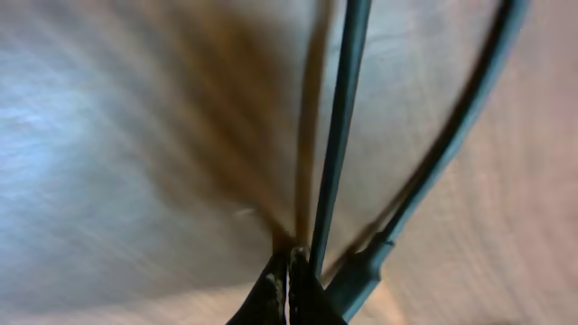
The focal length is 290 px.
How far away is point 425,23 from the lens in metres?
0.06

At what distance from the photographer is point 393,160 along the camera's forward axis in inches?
3.24

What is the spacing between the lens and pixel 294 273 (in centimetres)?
7.7

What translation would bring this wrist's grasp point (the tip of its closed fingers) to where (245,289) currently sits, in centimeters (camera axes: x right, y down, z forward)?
(-1.5, 1.0, 0.6)

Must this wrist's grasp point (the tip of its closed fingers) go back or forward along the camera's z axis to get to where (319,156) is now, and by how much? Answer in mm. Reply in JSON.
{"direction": "back", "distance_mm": 19}

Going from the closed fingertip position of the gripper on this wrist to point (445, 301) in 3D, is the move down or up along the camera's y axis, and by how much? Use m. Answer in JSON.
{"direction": "down", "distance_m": 0.031}

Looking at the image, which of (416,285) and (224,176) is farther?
(416,285)

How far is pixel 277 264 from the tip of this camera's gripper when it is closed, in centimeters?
1.4

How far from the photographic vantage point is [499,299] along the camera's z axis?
147 mm

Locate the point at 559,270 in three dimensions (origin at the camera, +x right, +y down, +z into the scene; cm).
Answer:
(13.2, 5.3, 14.3)

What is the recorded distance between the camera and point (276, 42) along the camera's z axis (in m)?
0.06

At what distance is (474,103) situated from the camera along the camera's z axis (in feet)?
0.25

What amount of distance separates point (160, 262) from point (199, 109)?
0.05m

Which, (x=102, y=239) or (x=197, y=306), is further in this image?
(x=197, y=306)

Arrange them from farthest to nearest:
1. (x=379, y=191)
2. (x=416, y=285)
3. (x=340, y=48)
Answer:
(x=416, y=285) > (x=379, y=191) > (x=340, y=48)

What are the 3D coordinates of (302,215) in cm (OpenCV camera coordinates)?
(0.4, 1.5, 8.7)

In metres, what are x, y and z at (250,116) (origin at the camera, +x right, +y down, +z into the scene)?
(-0.009, -0.011, 0.067)

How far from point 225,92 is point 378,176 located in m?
0.05

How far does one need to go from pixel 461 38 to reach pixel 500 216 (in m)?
0.07

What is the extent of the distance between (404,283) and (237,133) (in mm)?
97

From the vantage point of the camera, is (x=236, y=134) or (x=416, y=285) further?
(x=416, y=285)

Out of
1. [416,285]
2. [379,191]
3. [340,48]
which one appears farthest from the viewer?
[416,285]

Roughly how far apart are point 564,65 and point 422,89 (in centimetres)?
4.0

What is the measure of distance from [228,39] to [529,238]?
0.14 meters

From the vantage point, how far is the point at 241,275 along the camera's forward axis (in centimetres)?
9.7

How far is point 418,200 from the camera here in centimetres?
9.2

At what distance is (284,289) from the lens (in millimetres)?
77
